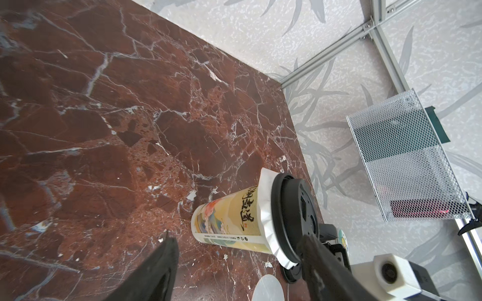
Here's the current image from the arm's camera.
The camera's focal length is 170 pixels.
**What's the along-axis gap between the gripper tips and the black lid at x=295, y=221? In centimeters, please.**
5.4 cm

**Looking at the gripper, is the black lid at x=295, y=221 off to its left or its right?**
right

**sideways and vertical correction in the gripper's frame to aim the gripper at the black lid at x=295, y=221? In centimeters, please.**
right 5.4 cm; down 4.3 cm

